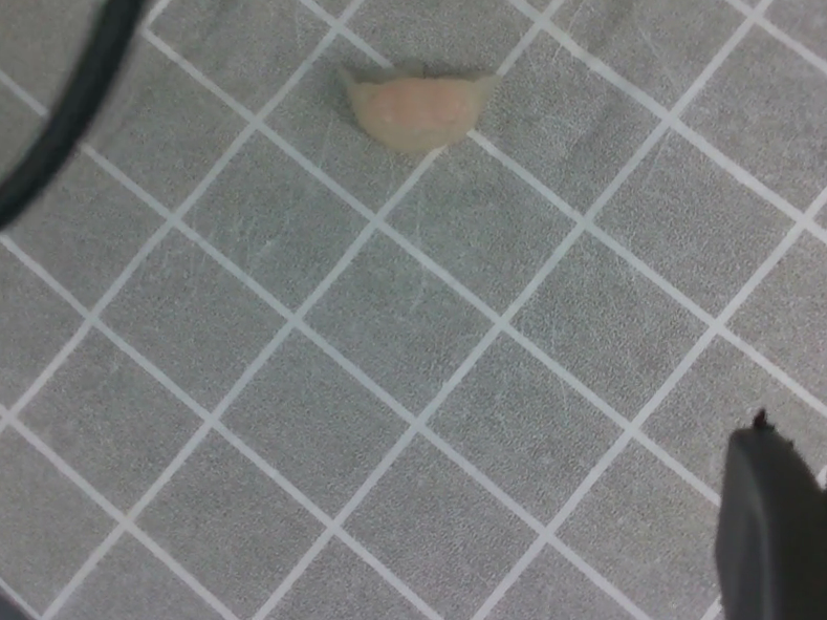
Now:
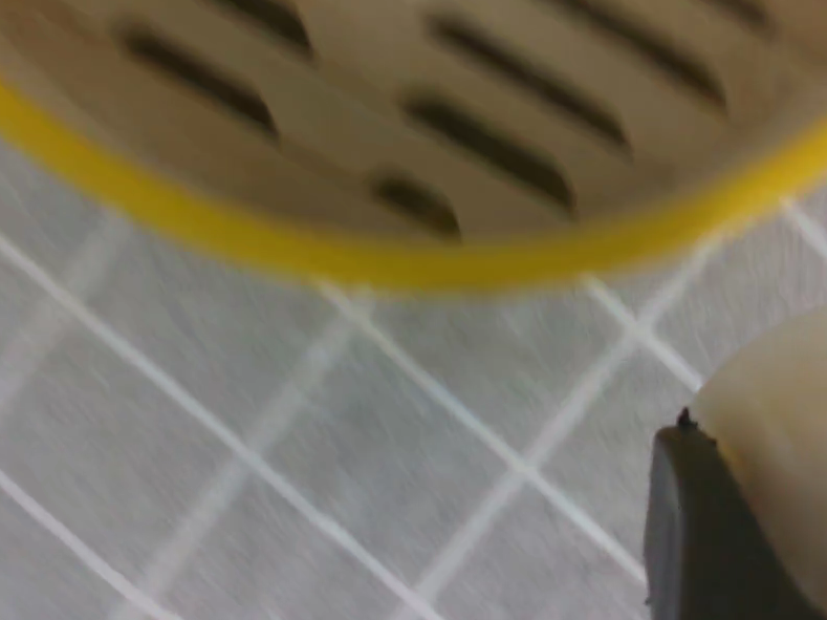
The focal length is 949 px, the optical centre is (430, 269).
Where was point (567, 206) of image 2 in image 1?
out of view
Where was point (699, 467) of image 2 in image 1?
on the gripper
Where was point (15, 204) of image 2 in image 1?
out of view
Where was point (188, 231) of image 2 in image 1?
out of view
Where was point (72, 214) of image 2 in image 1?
out of view
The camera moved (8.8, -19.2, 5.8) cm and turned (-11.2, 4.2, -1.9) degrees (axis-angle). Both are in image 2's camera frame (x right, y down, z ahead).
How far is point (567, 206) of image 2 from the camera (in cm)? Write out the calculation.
In image 1: out of view, so can't triangulate
Depth ≈ 17.6 cm
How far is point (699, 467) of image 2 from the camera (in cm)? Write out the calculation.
In image 1: it moves with the camera, so can't triangulate
Depth ≈ 9.9 cm
